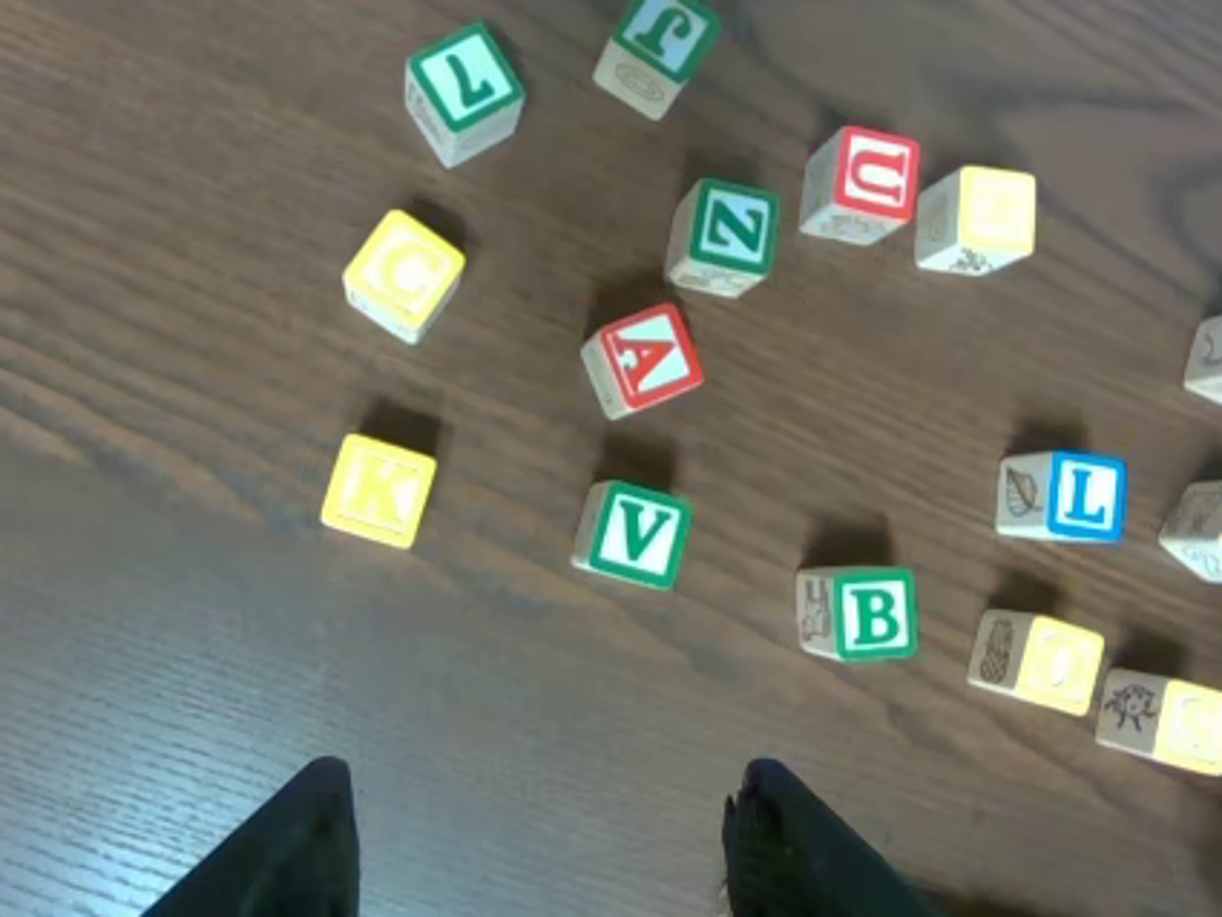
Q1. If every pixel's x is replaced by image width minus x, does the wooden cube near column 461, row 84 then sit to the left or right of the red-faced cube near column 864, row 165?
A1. Right

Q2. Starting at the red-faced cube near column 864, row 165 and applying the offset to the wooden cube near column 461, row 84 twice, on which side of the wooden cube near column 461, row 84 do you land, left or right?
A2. Left

